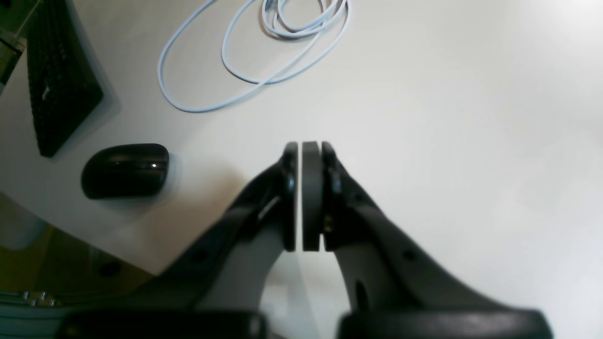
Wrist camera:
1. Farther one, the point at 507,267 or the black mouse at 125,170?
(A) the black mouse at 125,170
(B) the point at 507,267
A
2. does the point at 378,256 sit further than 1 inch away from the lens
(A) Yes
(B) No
A
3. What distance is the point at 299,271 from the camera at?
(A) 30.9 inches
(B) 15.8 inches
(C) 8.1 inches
C
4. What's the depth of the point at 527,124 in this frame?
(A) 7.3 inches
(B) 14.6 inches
A
